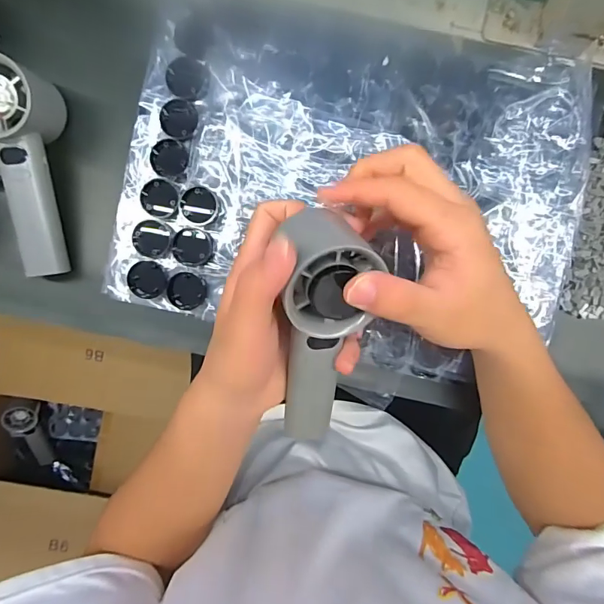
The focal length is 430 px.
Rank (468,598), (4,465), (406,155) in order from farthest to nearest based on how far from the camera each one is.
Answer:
1. (4,465)
2. (468,598)
3. (406,155)

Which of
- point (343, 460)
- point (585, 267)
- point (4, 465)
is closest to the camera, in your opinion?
point (585, 267)

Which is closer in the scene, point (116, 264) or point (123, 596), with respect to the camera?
point (123, 596)

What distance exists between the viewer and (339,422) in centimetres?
50.8

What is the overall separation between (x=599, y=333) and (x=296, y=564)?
1.005ft

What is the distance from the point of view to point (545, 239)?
339 mm

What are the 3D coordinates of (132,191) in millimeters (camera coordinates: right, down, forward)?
(-136, -89, 350)

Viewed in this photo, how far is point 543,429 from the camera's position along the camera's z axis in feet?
1.00

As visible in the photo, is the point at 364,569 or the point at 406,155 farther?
the point at 364,569

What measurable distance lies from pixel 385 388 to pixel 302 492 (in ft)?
0.38

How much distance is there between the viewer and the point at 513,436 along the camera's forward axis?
0.33 m

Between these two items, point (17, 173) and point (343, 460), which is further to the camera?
point (343, 460)

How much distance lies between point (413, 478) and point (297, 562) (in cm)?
22.8

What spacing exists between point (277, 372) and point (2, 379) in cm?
76.4

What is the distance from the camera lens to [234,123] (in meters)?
0.34

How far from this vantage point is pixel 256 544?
0.32 meters

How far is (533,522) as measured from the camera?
0.36 metres

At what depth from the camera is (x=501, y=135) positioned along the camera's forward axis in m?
0.34

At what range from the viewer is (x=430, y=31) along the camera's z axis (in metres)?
0.36

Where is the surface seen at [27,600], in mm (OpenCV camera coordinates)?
(-189, 205, 298)

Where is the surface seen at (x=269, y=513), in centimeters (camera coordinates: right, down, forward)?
(-2.7, 17.5, 35.9)

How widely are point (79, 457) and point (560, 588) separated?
90.3 centimetres

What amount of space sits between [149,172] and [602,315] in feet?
1.30
